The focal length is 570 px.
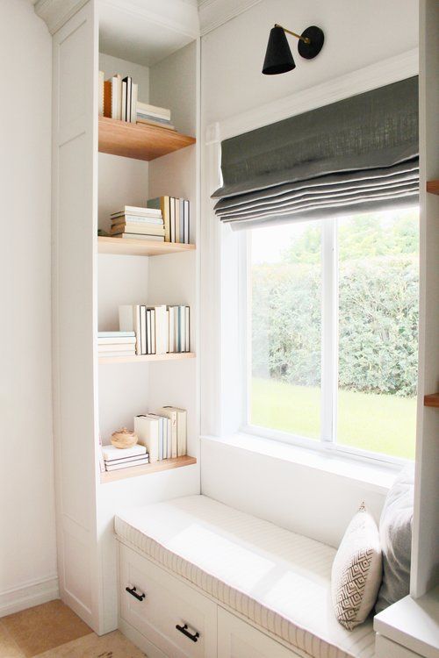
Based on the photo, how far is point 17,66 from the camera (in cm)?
268

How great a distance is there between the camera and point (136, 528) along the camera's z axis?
237 centimetres

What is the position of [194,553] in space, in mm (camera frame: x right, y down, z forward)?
(-93, 831, 2123)

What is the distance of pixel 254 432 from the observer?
276 centimetres

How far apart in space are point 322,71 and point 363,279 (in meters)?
0.82

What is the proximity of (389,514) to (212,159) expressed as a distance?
70.8 inches

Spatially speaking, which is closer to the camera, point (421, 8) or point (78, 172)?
point (421, 8)

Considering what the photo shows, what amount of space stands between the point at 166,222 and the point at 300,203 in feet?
2.43

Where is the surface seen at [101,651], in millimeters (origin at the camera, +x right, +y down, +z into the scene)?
(-487, 1330, 2363)

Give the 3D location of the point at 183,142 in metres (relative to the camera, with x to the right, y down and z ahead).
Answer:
(-0.17, -0.90, 2.76)

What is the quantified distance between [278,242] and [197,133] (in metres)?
0.69

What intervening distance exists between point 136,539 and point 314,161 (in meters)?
1.67

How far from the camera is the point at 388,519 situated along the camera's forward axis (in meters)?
1.71

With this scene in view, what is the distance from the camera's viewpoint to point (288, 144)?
2.33 meters

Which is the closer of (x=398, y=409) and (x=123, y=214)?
(x=398, y=409)

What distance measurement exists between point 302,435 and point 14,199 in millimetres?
1723

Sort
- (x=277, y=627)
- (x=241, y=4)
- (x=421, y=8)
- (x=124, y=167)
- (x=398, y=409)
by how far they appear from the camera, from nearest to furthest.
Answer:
(x=421, y=8) → (x=277, y=627) → (x=398, y=409) → (x=241, y=4) → (x=124, y=167)

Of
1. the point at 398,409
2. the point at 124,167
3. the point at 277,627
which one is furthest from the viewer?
the point at 124,167

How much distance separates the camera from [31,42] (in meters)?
2.71

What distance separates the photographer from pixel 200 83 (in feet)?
9.21

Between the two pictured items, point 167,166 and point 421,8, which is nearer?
point 421,8

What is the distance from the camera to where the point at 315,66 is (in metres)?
2.26

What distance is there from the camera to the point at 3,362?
269 cm
